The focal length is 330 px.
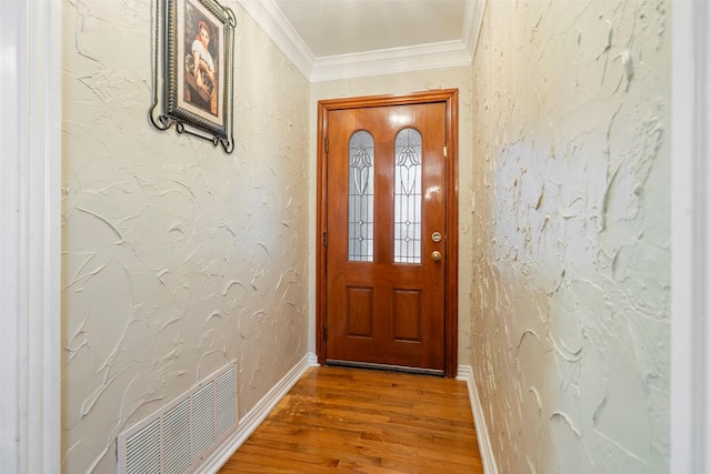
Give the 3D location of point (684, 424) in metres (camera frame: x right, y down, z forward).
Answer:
(0.32, 0.18, 0.32)

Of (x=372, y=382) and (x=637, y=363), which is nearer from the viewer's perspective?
(x=637, y=363)

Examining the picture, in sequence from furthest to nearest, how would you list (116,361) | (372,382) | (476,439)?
(372,382) > (476,439) > (116,361)

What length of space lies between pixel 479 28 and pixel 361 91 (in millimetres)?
956

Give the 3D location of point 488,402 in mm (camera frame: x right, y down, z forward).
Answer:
(619, 771, 1533)

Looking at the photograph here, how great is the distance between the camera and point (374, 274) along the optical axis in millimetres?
2537

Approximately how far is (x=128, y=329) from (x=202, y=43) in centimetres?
114

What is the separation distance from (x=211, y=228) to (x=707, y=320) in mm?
1516

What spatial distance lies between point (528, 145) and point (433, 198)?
1527 millimetres

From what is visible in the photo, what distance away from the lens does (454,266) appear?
2.39 meters

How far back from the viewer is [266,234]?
1.95 metres

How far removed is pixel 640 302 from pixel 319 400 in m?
2.02

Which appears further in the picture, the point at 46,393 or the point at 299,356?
the point at 299,356

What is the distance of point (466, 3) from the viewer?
1.92 m

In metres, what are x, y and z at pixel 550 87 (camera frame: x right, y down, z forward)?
(0.43, -0.33, 0.72)

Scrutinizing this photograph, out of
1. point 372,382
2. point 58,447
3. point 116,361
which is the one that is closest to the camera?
point 58,447

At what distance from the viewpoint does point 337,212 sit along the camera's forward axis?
8.52 ft

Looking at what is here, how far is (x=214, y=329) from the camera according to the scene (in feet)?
4.91

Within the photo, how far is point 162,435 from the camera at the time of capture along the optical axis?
121 centimetres

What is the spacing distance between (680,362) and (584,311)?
24cm

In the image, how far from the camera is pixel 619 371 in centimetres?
47

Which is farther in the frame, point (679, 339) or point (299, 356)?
point (299, 356)

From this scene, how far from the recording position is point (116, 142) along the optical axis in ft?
3.35
